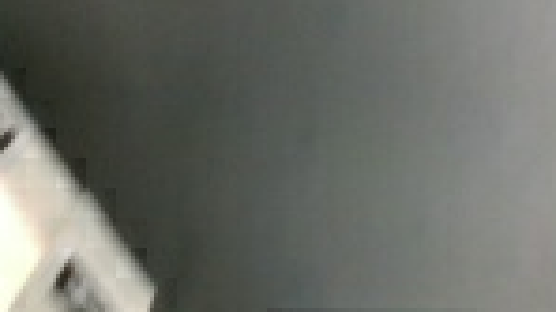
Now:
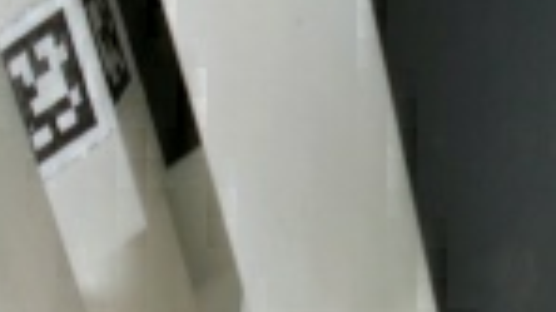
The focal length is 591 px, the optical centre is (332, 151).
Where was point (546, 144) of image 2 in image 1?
[295, 152]
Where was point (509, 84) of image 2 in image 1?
[242, 126]
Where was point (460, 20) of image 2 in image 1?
[178, 104]
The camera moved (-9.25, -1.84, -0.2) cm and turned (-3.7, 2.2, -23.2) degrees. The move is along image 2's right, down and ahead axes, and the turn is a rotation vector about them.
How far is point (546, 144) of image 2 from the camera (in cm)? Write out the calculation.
Same point in image 1: (295, 152)
Lens distortion: small
Corrected for the turn = (295, 152) rotated by (3.7, -2.2, 23.2) degrees = (283, 95)
Parallax in x = 283 - 546 = -263 px
Pixels from centre = 283 - 332 = -49 px
Depth = (focal length × move right - pixels from centre × move ahead) / parallax = (591 × (-9.25) - (-49) × (-0.2)) / (-263) = (-5466.75 - 9.8) / (-263) = -5476.55 / (-263) = 20.8 cm
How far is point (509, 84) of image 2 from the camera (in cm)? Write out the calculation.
Same point in image 1: (242, 126)
Lens distortion: small, but non-square pixels can throw off triangulation
Estimated depth ≈ 20.5 cm
